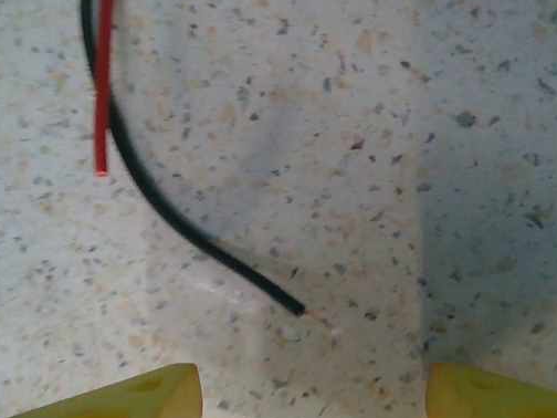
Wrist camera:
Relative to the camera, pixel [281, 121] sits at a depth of 10.2cm.
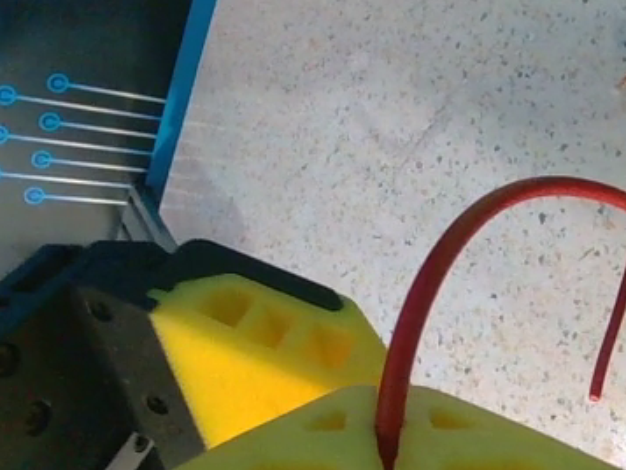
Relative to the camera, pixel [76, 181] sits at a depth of 66.2cm.
